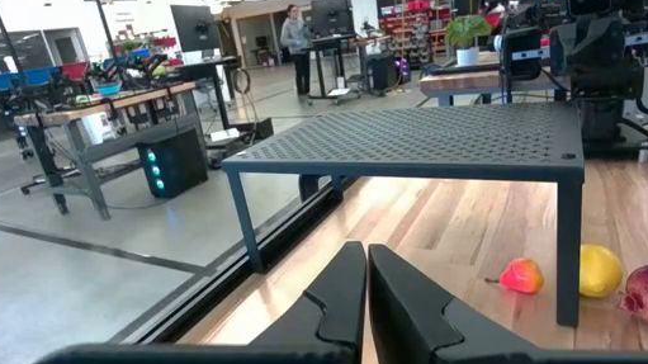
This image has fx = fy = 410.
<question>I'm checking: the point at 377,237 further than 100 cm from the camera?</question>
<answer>No.</answer>
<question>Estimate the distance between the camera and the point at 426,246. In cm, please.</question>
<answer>45.8 cm.</answer>
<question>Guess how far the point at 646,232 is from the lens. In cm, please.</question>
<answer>41.8 cm.</answer>
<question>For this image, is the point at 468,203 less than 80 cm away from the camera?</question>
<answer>Yes.</answer>
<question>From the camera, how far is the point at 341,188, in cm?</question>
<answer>62.4 cm.</answer>
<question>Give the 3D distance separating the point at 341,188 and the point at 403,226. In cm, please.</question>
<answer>14.0 cm.</answer>
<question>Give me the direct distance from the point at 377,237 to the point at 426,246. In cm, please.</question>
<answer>6.3 cm.</answer>
